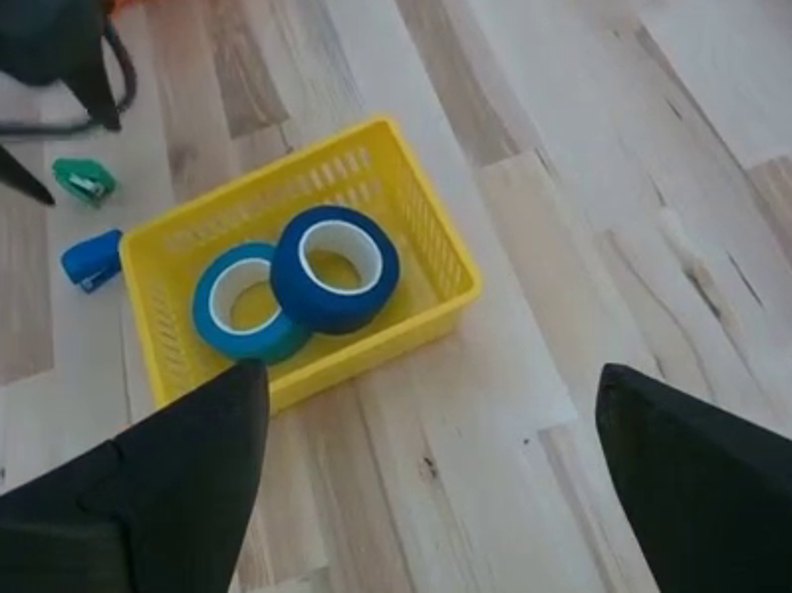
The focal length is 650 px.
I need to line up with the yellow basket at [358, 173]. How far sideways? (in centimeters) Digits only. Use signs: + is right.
-1.9
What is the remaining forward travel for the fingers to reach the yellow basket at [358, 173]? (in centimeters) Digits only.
24.6
